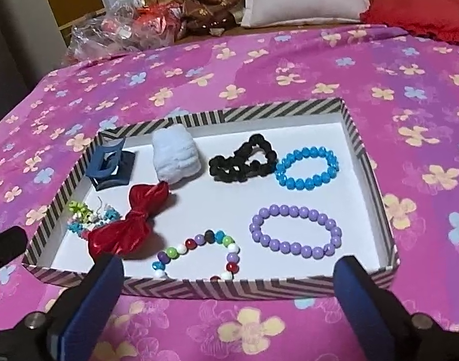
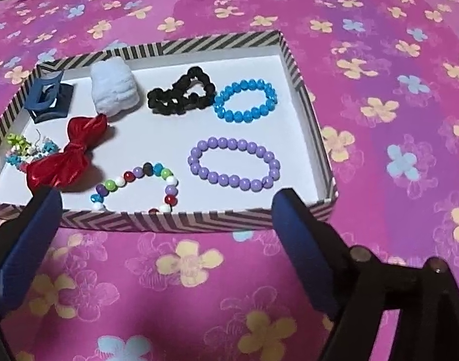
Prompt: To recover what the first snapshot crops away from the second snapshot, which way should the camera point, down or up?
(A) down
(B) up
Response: A

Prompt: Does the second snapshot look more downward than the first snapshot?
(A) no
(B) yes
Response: B

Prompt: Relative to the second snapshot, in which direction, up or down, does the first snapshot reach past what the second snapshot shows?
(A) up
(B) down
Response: A

